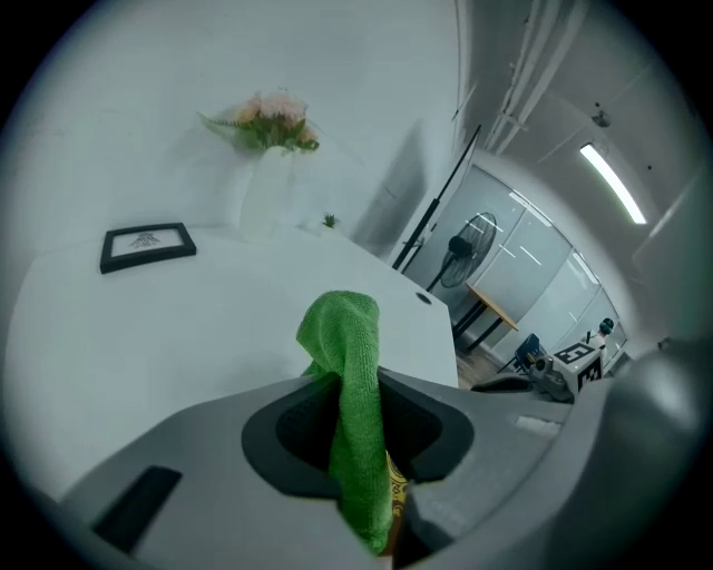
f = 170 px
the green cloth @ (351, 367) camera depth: 9 centimetres
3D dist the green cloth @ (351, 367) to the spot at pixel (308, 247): 41 centimetres
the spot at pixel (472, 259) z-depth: 136 centimetres
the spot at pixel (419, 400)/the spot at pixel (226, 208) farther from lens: the spot at pixel (226, 208)
